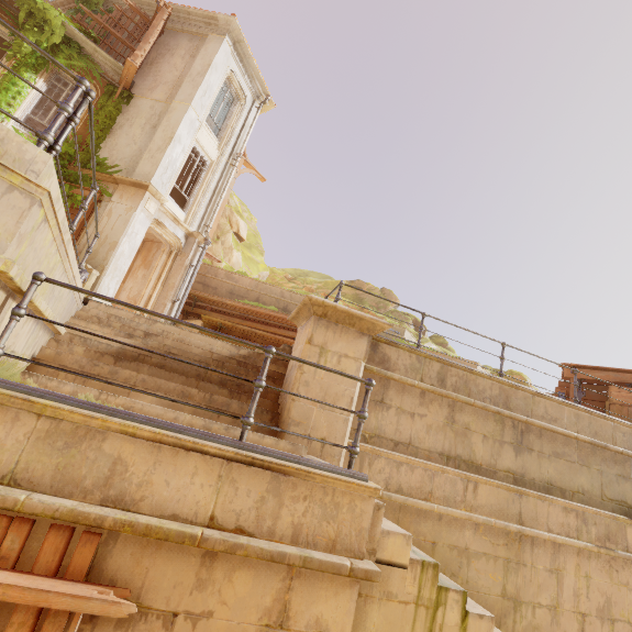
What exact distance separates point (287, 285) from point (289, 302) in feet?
40.2

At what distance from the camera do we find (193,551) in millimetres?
2972

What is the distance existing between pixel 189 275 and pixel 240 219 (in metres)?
9.26

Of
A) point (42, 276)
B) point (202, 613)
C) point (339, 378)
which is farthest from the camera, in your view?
point (339, 378)

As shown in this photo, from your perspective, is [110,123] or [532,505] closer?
[532,505]

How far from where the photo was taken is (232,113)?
1588 centimetres

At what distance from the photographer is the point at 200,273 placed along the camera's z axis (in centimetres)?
1641

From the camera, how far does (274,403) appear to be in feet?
21.0

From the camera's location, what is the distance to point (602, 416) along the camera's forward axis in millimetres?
8244

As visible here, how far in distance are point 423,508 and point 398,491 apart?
0.50 m

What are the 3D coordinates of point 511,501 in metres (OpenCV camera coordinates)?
(3.83, 3.64, 6.85)

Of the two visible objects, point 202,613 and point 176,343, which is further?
point 176,343

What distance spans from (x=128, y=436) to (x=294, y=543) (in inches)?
68.9

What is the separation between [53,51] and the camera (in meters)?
12.1

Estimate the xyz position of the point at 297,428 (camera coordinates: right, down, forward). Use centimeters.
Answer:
(-29, 180, 565)

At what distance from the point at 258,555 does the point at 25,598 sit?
1.61m

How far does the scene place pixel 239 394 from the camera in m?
6.27

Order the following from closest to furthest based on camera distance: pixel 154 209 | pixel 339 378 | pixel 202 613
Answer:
pixel 202 613
pixel 339 378
pixel 154 209

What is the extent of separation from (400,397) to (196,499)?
4.77 meters

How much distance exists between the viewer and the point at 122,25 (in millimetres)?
13476

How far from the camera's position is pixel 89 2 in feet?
47.3

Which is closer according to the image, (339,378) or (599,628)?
(339,378)

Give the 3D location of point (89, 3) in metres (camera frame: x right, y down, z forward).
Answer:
(-9.23, -12.74, 14.41)
